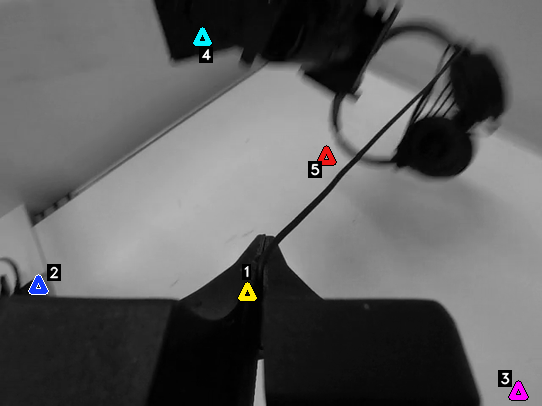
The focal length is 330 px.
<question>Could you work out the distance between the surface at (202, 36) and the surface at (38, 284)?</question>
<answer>54.3 centimetres</answer>
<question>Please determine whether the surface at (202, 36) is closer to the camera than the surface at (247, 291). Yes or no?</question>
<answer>no</answer>
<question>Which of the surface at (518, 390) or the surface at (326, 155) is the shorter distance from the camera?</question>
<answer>the surface at (518, 390)</answer>
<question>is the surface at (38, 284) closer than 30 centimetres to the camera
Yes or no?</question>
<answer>no</answer>
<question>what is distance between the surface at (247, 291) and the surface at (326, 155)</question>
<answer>50.6 centimetres</answer>
